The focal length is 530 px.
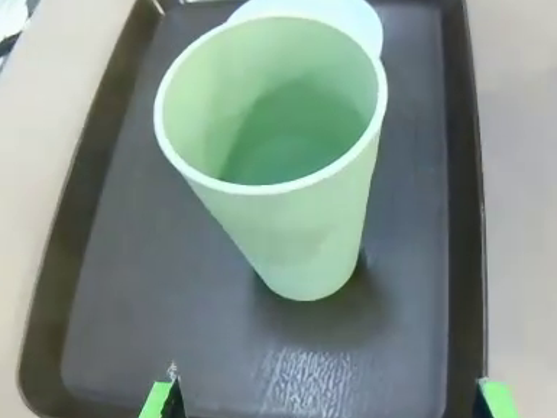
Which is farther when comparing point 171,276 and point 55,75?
point 55,75

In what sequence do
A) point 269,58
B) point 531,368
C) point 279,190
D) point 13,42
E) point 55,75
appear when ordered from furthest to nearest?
point 13,42, point 55,75, point 531,368, point 269,58, point 279,190

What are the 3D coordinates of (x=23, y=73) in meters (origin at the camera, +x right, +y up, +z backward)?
(-0.256, 0.138, -0.473)

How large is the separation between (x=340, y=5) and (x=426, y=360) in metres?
0.25

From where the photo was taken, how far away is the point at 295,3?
0.36 meters

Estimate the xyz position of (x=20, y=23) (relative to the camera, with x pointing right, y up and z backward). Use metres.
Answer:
(-0.421, 0.303, -0.750)

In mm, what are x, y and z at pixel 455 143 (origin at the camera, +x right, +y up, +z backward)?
(121, 46, -345)

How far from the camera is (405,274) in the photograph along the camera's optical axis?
315mm

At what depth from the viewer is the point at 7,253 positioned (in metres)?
0.38

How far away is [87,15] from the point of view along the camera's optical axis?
495 mm

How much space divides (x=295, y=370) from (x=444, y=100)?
0.22 m

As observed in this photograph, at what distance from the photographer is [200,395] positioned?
0.30 metres

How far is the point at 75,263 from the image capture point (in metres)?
0.35

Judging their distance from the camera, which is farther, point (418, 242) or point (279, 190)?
point (418, 242)

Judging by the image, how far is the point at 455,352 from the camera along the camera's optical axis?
28.5 centimetres

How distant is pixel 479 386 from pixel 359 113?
134 millimetres

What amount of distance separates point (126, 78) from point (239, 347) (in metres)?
0.24

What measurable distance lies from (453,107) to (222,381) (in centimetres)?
24.5

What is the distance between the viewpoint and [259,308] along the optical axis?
0.32 meters

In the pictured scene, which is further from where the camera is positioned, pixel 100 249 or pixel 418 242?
pixel 100 249

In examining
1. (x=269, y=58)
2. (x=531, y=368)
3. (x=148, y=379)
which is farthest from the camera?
(x=148, y=379)

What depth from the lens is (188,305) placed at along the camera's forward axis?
1.072ft

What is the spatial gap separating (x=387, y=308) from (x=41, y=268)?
228mm
